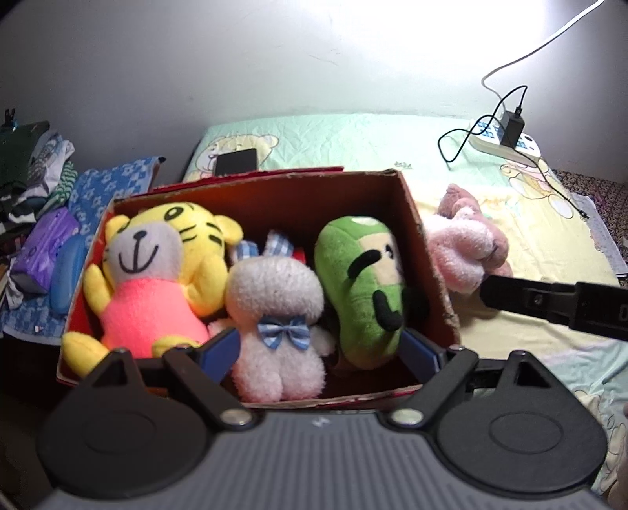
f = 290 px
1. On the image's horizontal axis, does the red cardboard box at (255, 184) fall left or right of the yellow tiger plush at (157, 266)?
right
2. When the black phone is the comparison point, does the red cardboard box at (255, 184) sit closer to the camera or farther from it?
closer
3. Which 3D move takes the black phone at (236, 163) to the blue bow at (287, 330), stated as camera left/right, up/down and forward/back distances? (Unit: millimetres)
right 119 millimeters, then down 214 millimeters, then back 248 millimeters
